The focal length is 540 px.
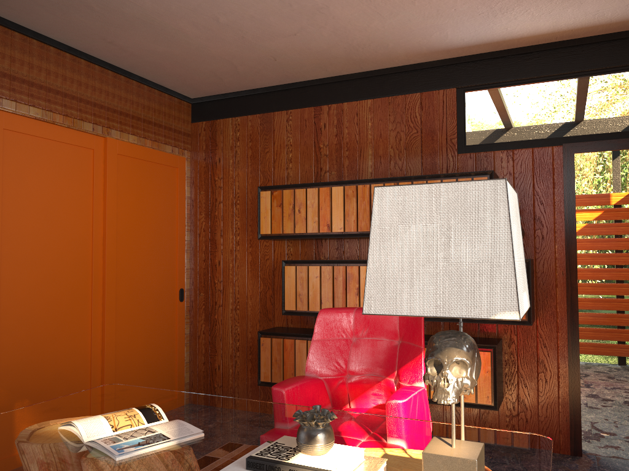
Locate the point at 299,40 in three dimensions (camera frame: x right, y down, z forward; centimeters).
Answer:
(-9, -122, 340)

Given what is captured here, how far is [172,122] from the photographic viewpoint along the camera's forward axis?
4414 mm

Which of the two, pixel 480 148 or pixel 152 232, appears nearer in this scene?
pixel 480 148

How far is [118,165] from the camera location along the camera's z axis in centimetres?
390

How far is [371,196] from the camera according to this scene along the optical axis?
3.60 meters

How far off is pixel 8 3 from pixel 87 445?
7.95 ft

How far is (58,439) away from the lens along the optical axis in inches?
68.9

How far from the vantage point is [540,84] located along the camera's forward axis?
3512mm

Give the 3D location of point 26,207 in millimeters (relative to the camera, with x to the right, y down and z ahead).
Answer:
(-1720, -167, 3249)

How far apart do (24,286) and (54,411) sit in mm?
1419

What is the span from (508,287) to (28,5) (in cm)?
299

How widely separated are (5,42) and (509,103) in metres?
3.09

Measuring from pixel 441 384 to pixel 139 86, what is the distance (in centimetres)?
360

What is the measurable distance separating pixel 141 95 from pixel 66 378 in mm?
2082

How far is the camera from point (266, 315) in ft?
14.0

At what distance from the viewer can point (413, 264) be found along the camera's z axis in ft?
3.68

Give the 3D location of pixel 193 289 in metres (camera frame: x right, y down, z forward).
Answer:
(-1.02, 0.46, 4.56)

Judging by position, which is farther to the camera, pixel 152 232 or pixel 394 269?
pixel 152 232

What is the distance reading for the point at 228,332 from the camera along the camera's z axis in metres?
4.40

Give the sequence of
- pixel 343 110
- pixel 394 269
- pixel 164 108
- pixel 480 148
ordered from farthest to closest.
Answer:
1. pixel 164 108
2. pixel 343 110
3. pixel 480 148
4. pixel 394 269

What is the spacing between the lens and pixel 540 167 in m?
3.47

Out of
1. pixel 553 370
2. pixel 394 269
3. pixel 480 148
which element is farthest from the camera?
pixel 480 148

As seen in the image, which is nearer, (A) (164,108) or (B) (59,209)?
(B) (59,209)
